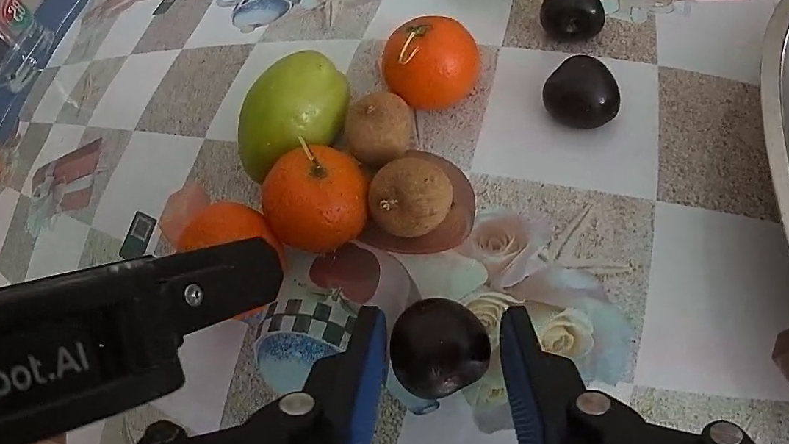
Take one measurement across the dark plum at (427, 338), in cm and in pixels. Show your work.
True span ~ 2.8 cm
Opposite edges: (409, 306), (457, 392)
Span in the image = sqrt((457 - 409)**2 + (392 - 306)**2) = 98 px
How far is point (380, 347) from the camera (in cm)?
10.7
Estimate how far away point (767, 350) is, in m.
0.111
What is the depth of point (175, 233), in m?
0.177
